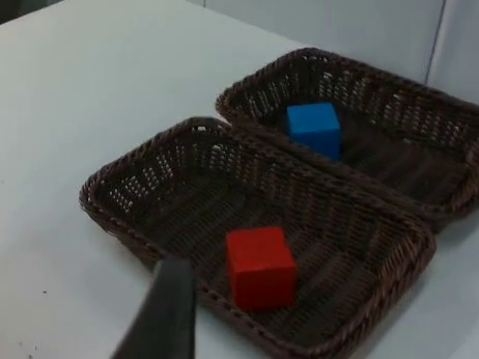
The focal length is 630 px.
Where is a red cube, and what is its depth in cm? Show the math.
Position in the image: (261, 263)
Edge pixels: (258, 229), (266, 307)
Apparent size = √((266 − 258)² + (307 − 229)²) = 78 px
Physical size ≈ 6.6 cm
Distance from the camera = focal length × physical size ÷ apparent size = 630 × 6.6 ÷ 78 = 53.3 cm
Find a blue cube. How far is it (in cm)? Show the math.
Position in the image: (314, 128)
Edge pixels: (290, 134), (340, 130)
Apparent size = √((340 − 290)² + (134 − 130)²) = 50 px
Physical size ≈ 5.3 cm
Distance from the camera = focal length × physical size ÷ apparent size = 630 × 5.3 ÷ 50 = 66.8 cm
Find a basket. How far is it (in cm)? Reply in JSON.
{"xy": [201, 182], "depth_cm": 69.4}
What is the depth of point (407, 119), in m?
0.733
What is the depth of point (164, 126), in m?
0.807
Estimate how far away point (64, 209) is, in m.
0.687
